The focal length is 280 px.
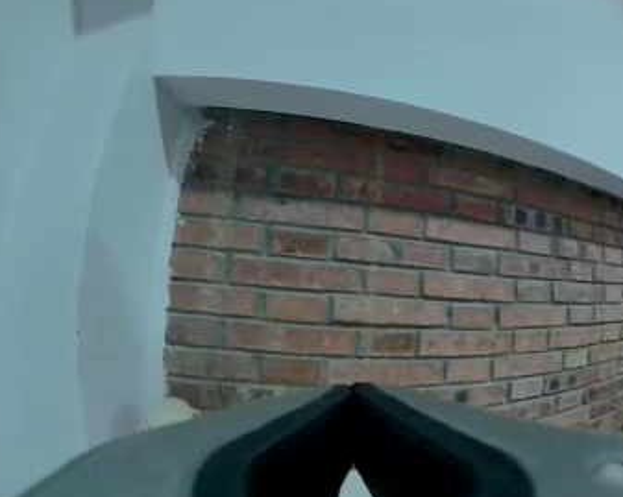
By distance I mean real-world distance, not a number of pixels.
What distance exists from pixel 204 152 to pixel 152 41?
0.718 feet

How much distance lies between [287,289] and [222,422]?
428 mm

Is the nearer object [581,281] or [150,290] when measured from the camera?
[150,290]

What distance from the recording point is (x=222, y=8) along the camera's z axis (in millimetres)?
387

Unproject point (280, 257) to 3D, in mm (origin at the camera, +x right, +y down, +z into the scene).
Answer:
(-57, 17, 509)

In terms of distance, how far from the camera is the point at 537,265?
532 mm

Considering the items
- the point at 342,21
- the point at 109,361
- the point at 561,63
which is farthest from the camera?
the point at 561,63

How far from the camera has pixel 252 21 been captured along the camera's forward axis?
0.39 metres

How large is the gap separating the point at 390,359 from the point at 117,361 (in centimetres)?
46.0

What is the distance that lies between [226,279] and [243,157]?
0.758 feet

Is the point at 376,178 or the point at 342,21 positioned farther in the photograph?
the point at 376,178

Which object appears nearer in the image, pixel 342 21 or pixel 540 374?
pixel 342 21

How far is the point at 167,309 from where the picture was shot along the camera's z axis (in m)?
0.49

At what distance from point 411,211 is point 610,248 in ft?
2.26

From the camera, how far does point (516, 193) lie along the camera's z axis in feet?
1.80

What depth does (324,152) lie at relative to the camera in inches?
20.96

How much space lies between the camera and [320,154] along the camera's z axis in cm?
53.2

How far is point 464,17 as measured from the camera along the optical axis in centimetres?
42.2

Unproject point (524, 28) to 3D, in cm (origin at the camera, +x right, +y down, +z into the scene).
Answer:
(47.6, -52.7, 43.6)

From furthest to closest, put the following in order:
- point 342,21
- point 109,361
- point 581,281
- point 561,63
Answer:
point 581,281 → point 561,63 → point 342,21 → point 109,361

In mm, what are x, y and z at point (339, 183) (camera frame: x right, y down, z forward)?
(52, -125, 527)

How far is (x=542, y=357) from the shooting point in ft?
1.66

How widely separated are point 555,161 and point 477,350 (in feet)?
1.48
